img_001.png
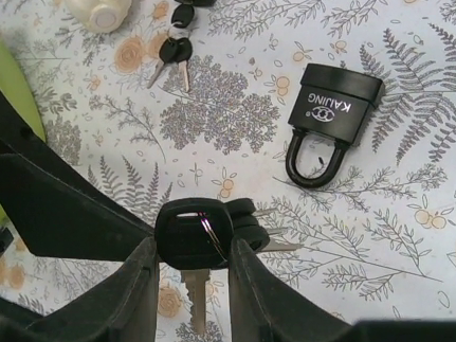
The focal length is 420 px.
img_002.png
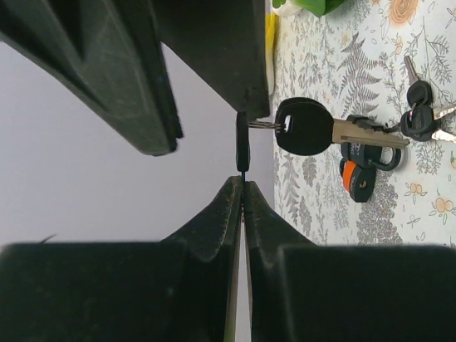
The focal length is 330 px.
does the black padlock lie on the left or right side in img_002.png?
right
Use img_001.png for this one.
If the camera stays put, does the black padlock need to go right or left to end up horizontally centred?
left
